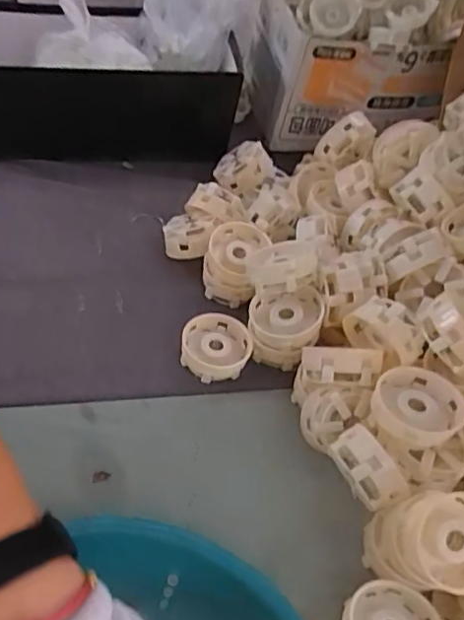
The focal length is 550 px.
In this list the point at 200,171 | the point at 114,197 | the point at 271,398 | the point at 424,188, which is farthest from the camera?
the point at 200,171

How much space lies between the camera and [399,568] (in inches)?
16.80

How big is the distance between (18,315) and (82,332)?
72 mm

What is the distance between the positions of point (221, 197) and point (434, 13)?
32.5 centimetres

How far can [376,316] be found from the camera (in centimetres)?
49.6

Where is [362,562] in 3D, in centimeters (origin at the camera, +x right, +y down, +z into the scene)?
(10.2, 20.9, 45.2)

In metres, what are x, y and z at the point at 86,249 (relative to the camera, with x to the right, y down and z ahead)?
(-0.175, -0.066, 0.636)

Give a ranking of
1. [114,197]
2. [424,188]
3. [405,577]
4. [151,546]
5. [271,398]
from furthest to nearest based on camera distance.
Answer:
[114,197]
[424,188]
[271,398]
[405,577]
[151,546]

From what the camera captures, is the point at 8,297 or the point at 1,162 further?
the point at 1,162

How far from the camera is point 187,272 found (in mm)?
639

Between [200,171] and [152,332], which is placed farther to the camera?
[200,171]

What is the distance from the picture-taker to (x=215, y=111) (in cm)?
81.6

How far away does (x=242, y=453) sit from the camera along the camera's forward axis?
19.78 inches

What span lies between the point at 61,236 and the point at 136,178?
0.513 ft

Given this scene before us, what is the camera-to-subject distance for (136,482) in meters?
0.458

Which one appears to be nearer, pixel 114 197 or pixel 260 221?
pixel 260 221

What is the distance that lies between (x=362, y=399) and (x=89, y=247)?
34.7cm

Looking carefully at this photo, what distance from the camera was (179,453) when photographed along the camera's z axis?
0.491 metres

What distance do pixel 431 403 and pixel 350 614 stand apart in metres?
0.179

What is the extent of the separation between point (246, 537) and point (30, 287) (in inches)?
13.59

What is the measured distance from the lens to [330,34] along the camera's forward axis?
2.432 ft

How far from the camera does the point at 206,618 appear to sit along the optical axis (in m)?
0.366

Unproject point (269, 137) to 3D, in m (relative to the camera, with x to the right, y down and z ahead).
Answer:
(0.037, -0.233, 0.860)
